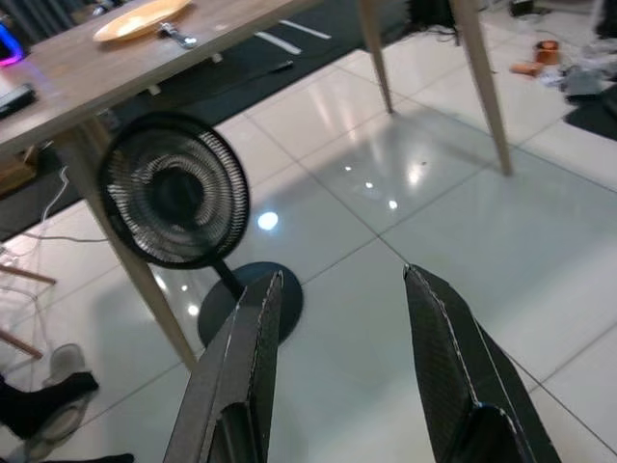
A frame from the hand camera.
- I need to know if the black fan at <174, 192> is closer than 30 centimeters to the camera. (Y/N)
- N
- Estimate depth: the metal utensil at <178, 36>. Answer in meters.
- 0.649 meters
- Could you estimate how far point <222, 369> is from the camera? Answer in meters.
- 0.071 meters
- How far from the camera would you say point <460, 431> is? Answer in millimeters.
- 70 millimeters
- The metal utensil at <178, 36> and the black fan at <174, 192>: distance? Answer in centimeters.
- 28.7 centimeters
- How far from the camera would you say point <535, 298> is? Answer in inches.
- 34.7 inches
